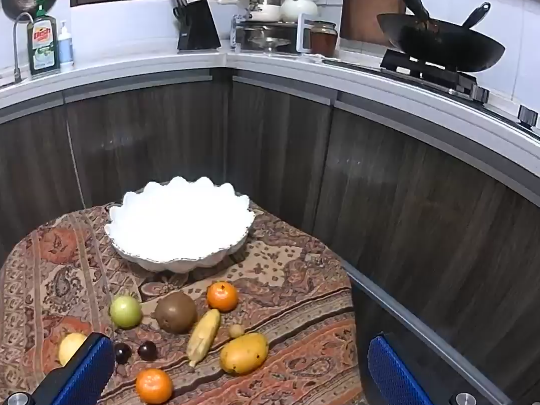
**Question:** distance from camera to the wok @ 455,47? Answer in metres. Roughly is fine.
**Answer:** 0.41

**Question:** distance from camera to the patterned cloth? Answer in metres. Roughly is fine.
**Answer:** 0.51

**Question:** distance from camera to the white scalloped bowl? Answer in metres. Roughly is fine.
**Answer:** 0.65

